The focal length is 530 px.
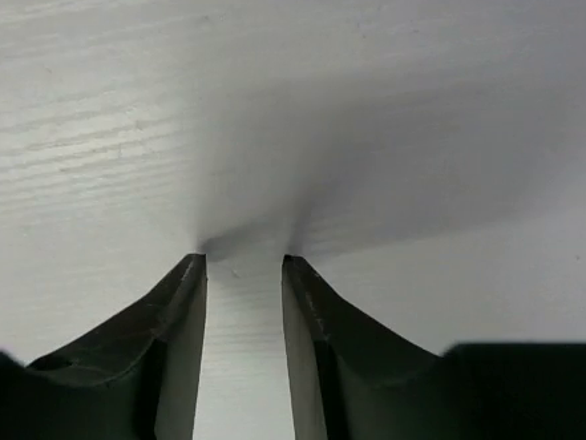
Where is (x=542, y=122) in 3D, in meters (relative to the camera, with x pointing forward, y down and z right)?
(0.130, -0.023, 0.059)

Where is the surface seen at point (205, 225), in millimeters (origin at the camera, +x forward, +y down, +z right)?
(144, 1, -24)

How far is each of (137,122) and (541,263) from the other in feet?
0.39

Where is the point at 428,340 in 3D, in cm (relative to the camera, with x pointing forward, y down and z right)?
(17.5, 3.9, 4.3)

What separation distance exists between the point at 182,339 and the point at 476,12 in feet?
0.30

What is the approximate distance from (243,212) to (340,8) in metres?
0.06

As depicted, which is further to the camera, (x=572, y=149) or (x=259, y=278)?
(x=259, y=278)

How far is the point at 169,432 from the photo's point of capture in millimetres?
85

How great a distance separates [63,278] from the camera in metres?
0.15

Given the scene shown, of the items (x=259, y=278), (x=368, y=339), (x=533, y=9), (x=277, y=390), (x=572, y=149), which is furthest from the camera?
(x=277, y=390)

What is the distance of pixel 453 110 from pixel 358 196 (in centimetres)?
3.2

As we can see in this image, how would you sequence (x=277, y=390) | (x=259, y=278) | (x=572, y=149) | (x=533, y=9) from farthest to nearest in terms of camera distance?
(x=277, y=390) > (x=259, y=278) > (x=572, y=149) > (x=533, y=9)

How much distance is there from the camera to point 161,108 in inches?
4.84

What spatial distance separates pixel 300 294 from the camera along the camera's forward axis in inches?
4.43

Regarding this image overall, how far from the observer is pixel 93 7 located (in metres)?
0.11

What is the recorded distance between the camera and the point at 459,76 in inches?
4.79

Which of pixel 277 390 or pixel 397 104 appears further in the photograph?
pixel 277 390

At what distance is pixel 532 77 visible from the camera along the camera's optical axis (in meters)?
0.12

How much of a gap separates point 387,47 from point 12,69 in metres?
0.09

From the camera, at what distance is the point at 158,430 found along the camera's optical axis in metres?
0.07

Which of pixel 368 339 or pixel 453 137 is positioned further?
pixel 453 137

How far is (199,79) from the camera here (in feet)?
0.39

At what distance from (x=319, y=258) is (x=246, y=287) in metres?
0.02
